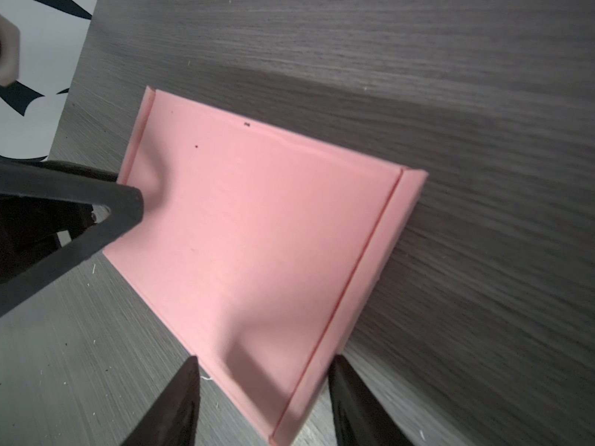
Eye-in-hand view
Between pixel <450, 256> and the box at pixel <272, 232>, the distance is 7.4 centimeters.
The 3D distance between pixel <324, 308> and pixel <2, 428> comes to 52.9 centimeters.
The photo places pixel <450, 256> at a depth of 11.1 centimeters.
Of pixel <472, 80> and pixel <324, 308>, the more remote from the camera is pixel <472, 80>.
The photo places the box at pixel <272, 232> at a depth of 9.7 centimeters.
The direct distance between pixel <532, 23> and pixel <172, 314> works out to 18.9 centimeters.
